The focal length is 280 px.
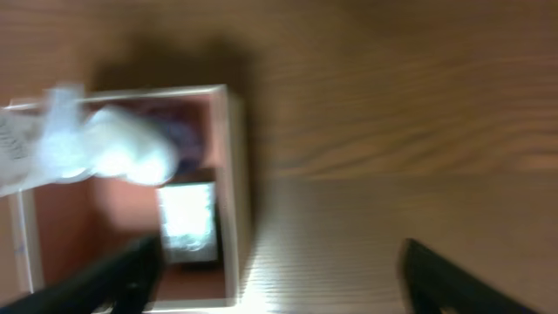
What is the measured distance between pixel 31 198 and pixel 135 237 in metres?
0.117

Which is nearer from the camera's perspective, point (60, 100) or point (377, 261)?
point (60, 100)

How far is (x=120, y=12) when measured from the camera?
32.1cm

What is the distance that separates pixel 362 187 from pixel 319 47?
163 millimetres

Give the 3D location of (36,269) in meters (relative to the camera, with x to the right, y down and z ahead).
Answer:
(-0.221, 0.105, 0.258)

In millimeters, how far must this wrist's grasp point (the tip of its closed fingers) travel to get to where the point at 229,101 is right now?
187

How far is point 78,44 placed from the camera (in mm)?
327

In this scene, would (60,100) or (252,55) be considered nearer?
(60,100)

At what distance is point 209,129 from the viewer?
1.065 feet

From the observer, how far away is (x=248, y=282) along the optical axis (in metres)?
0.337

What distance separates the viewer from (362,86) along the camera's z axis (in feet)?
1.023

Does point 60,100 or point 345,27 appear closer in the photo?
point 60,100

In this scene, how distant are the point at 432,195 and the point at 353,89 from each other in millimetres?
149

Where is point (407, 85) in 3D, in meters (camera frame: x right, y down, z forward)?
(0.144, -0.076, 0.309)

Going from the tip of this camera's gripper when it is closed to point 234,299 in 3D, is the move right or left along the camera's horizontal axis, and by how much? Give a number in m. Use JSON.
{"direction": "left", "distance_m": 0.035}

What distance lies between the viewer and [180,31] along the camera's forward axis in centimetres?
31.9

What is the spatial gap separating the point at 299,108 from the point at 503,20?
9.23 inches

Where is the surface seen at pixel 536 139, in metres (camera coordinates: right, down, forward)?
(0.283, -0.017, 0.304)

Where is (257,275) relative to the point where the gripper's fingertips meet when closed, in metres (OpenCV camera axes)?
(-0.022, 0.107, 0.241)

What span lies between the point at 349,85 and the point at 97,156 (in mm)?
249

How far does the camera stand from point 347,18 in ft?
1.007

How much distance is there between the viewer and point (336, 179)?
321mm

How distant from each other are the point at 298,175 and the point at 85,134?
0.690ft

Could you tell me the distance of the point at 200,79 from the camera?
0.322 metres

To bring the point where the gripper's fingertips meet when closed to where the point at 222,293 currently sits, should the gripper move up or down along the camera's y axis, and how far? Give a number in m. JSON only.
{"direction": "down", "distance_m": 0.101}
